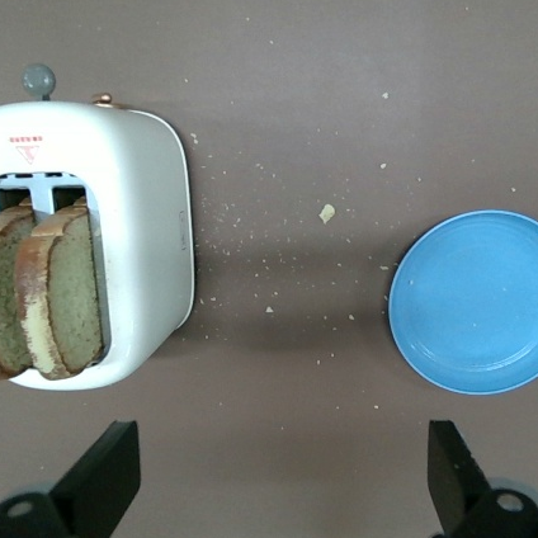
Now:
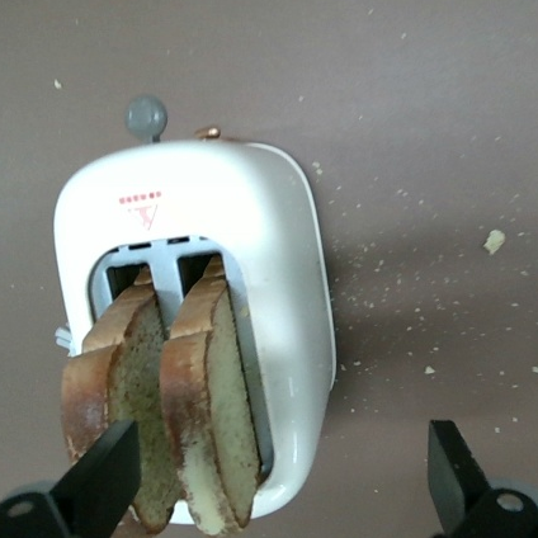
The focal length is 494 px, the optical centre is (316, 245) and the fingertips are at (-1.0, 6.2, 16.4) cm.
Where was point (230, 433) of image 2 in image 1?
[72, 312]
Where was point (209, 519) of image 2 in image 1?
[43, 359]
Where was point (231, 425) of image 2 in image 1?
[74, 308]
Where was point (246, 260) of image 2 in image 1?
[101, 195]
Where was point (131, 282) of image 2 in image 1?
[17, 203]
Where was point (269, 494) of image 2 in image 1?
[105, 368]
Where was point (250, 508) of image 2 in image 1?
[83, 367]
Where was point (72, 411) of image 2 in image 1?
out of view
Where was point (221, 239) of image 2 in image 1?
[85, 177]
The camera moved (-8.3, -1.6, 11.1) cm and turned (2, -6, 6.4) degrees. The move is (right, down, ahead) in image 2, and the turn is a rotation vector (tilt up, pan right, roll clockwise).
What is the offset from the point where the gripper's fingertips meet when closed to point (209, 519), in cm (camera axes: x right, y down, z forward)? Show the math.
In image 1: (43, 359)
Lens distortion: small
Without the rotation = (43, 359) rotated by (-2, 6, -6.4) degrees = (119, 397)
Disparity in y = 397 - 519 = -122 px
Pixels from centre = 397 - 245 = 152 px
Depth = (focal length · move down - pixels from centre · move ahead) / disparity = (494 · (-1.6) - 152 · 11.1) / (-122) = (-790.4 - 1687.2) / (-122) = -2477.6 / (-122) = 20.3 cm
Right of the camera = (x - centre x) · depth / focal length = (209 - 316) · 20.3 / 494 = -4.4 cm
Down from the camera = (y - centre y) · depth / focal length = (519 - 245) · 20.3 / 494 = 11.3 cm
Offset = (right, down, depth) - fingertips = (-4.4, 11.3, 20.3) - (-1.0, 6.2, 16.4) = (-3.4, 5.1, 3.9) cm
If I closed now, would that point be between the fingertips? no
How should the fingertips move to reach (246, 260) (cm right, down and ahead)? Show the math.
In image 1: (101, 195)
Lens distortion: small
Without the rotation = (101, 195) rotated by (-2, 6, -6.4) degrees = (157, 234)
Disparity in x = 157 - 246 = -89 px
Pixels from centre = 157 - 316 = -159 px
Depth = (focal length · move right - pixels from centre · move ahead) / disparity = (494 · (-8.3) - (-159) · 11.1) / (-89) = (-4100.2 - (-1764.9)) / (-89) = -2335.3 / (-89) = 26.2 cm
Right of the camera = (x - centre x) · depth / focal length = (246 - 316) · 26.2 / 494 = -3.7 cm
Down from the camera = (y - centre y) · depth / focal length = (260 - 245) · 26.2 / 494 = 0.8 cm
Offset = (right, down, depth) - fingertips = (-3.7, 0.8, 26.2) - (-1.0, 6.2, 16.4) = (-2.7, -5.4, 9.8) cm
If I closed now, would that point be between the fingertips? no
